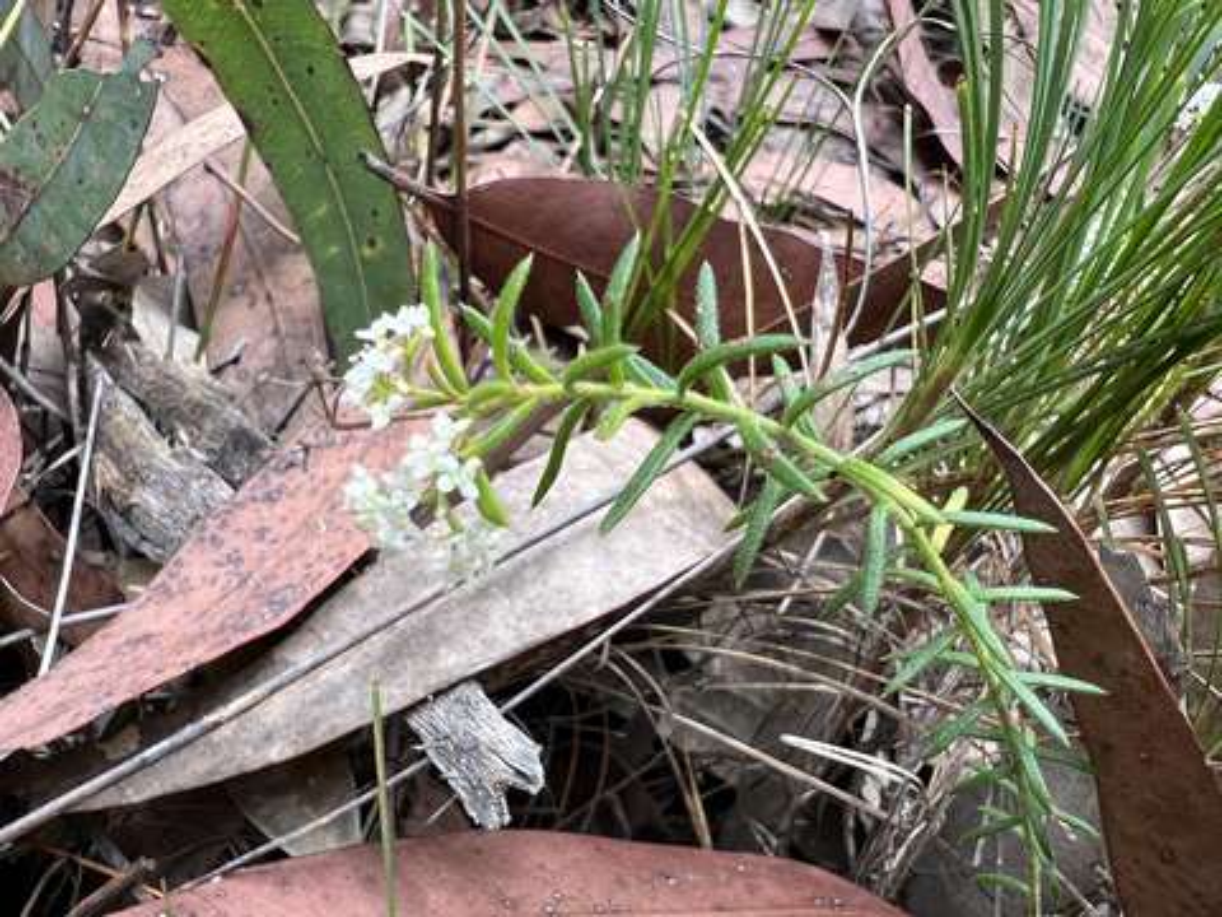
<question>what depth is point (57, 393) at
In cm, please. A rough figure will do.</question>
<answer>I'd say 46 cm.</answer>
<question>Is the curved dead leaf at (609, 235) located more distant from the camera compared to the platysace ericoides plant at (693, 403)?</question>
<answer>yes</answer>
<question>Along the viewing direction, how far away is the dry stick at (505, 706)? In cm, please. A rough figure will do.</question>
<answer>Somewhere near 40 cm.</answer>
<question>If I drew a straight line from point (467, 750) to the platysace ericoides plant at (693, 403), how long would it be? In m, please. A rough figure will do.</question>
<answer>Around 0.07 m, point to point.</answer>
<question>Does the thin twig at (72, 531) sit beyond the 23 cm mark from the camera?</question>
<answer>yes</answer>
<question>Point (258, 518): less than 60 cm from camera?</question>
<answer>yes</answer>
